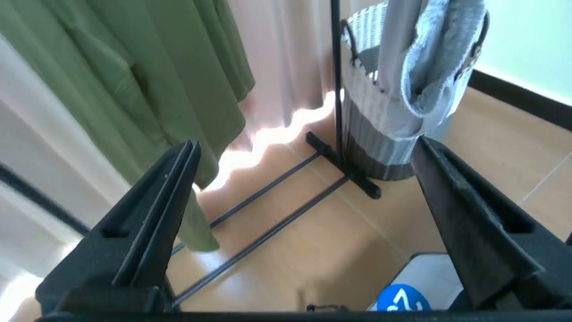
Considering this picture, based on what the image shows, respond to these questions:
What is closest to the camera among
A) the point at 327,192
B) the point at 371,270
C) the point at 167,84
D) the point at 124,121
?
the point at 124,121

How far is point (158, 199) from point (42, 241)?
3.332 ft

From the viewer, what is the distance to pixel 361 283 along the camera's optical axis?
2.843 ft

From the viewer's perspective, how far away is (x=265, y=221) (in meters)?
1.045

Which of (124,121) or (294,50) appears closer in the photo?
(124,121)

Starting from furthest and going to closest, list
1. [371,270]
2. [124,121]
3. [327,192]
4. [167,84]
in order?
[327,192] → [371,270] → [167,84] → [124,121]

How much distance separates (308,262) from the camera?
934mm

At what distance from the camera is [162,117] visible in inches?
18.44

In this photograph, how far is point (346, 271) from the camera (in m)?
0.898

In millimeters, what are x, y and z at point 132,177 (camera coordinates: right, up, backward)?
(-223, -23, -424)

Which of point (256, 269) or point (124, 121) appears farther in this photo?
point (256, 269)

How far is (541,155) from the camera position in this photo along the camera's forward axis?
1.036 m

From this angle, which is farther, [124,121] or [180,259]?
[180,259]

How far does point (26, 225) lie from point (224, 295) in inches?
23.80

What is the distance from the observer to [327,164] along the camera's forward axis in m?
1.163

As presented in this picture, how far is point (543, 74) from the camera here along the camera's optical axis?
106.8 centimetres

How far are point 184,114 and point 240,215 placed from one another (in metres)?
0.633

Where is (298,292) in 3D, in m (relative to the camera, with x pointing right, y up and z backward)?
(0.046, -0.400, -0.880)

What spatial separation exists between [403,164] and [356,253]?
327 millimetres

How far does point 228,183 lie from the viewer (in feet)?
3.809

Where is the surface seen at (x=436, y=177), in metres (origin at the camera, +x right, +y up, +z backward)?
(0.093, -0.010, -0.175)

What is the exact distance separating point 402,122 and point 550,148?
2.383 ft

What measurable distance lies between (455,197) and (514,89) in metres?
1.351
